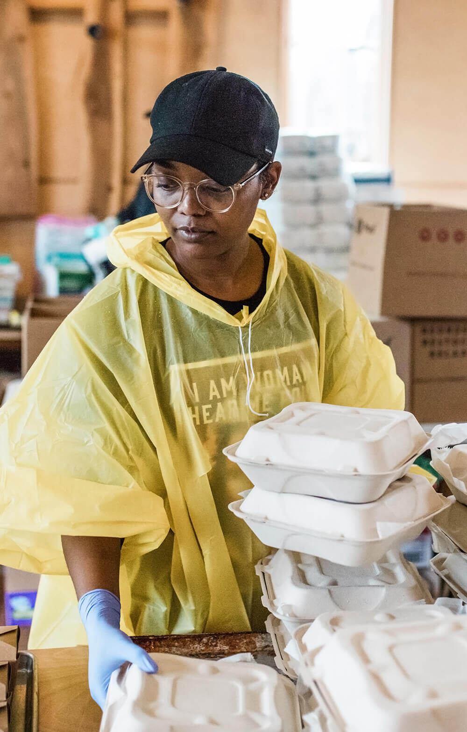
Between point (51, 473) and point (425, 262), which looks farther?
point (425, 262)

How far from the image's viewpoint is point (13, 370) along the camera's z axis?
365cm

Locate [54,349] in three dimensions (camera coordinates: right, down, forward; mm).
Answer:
(-297, -28, 1256)

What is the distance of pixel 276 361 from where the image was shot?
4.47 feet

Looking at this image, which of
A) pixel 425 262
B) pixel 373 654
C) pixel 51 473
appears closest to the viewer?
pixel 373 654

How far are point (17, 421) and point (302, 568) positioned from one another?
1.67 ft

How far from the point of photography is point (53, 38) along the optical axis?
368 centimetres

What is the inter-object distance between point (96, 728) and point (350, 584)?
407 millimetres

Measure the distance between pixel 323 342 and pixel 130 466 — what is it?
1.51 feet

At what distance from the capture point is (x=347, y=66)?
4.00 meters

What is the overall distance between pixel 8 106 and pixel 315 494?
3205 mm

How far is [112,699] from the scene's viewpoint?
0.88m

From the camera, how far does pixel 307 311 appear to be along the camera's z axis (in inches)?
58.1

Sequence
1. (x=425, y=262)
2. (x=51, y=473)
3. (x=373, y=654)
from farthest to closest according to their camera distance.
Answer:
1. (x=425, y=262)
2. (x=51, y=473)
3. (x=373, y=654)

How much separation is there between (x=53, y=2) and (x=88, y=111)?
1.70 ft

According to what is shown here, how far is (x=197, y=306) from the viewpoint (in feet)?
4.23

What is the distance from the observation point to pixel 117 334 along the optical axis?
126 cm

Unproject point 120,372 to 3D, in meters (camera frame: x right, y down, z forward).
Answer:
(-0.18, 0.01, 1.23)

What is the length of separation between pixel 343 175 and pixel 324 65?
899 mm

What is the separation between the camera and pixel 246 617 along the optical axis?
133 centimetres

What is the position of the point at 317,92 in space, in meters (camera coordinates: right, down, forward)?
(0.44, -1.45, 4.02)

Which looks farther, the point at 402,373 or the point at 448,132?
the point at 448,132

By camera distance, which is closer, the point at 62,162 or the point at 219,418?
the point at 219,418
